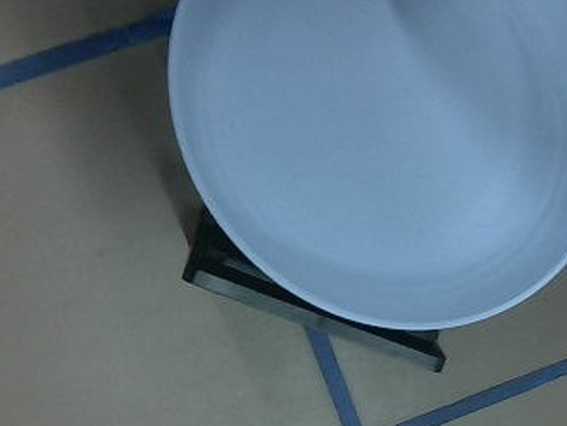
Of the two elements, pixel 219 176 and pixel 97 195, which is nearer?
pixel 219 176

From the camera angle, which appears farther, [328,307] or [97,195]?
[97,195]

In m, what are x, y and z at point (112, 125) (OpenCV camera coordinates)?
(-0.080, -0.041, 0.397)

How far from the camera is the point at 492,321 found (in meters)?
0.42

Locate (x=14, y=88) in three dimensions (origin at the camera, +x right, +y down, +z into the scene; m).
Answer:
(-0.122, -0.056, 0.391)

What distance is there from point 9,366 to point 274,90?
189 millimetres

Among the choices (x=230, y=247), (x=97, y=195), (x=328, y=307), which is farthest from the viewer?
(x=97, y=195)

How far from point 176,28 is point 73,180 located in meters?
0.10

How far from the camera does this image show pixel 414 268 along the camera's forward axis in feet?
1.27

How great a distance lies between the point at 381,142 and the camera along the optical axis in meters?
0.39

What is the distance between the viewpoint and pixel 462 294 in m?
0.37

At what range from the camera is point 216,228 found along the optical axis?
378 mm

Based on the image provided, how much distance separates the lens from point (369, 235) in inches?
15.36

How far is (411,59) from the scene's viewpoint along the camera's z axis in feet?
1.28

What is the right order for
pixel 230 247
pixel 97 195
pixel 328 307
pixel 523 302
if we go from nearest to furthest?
pixel 328 307 < pixel 230 247 < pixel 97 195 < pixel 523 302

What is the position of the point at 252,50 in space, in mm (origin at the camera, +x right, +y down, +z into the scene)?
(-13, -74, 379)

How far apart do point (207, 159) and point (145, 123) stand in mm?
47

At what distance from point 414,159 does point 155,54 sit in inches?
5.21

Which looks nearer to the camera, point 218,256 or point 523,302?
point 218,256

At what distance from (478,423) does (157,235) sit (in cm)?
20.2

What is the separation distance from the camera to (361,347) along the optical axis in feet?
1.38

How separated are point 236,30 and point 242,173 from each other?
0.06 metres

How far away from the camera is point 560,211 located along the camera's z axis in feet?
1.22
